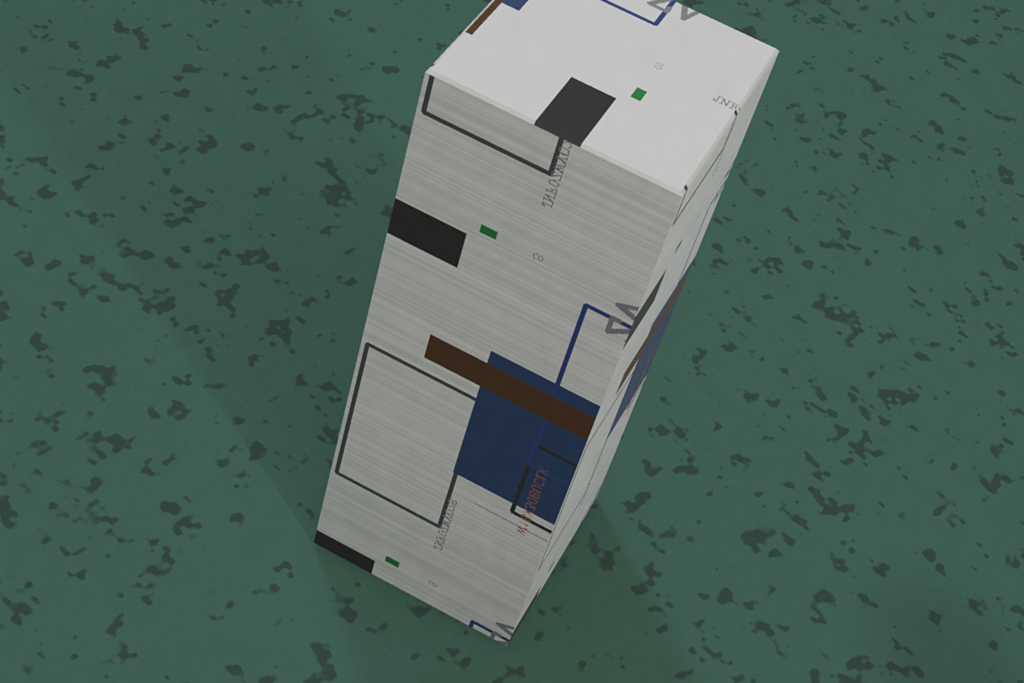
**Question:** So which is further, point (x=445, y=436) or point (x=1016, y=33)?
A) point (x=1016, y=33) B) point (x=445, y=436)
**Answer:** A

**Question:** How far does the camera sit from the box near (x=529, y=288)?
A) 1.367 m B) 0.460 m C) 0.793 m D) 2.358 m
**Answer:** B

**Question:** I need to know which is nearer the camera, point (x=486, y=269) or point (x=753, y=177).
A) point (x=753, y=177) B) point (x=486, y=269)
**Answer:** B

